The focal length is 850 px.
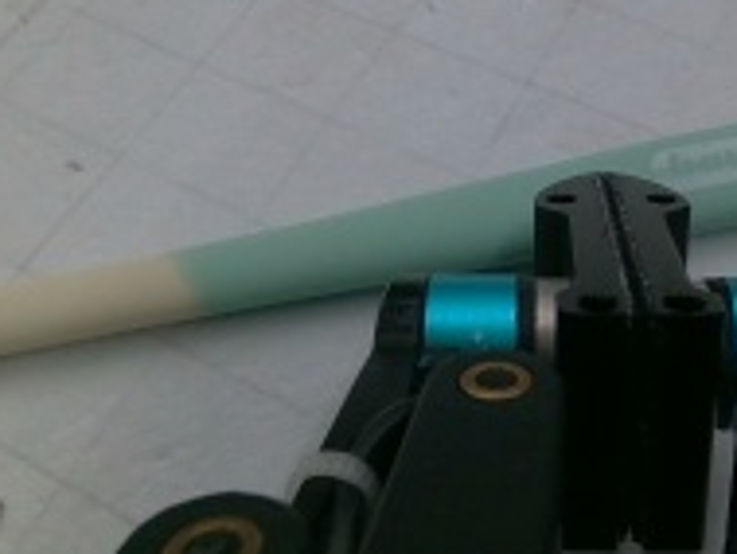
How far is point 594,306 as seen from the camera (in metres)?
0.074

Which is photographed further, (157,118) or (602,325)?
(157,118)

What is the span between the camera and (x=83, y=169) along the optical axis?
13.0cm

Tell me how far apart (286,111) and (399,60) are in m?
0.019

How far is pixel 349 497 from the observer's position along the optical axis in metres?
0.063

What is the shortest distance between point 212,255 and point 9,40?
0.057m

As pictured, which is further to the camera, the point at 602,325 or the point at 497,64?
the point at 497,64

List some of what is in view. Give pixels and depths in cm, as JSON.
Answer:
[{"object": "mint spatula", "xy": [286, 259], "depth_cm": 11.5}]

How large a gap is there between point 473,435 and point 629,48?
90 millimetres

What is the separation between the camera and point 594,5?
134mm

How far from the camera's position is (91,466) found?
109 millimetres

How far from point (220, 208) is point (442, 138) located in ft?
0.109

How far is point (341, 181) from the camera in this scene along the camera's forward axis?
124mm

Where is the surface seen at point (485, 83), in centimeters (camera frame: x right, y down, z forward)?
(1.8, -3.0, 12.9)

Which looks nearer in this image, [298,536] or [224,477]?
[298,536]

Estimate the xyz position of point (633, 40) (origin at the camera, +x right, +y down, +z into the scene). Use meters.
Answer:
(0.043, -0.038, 0.130)

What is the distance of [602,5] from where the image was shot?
5.28 inches

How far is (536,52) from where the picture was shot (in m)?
0.131
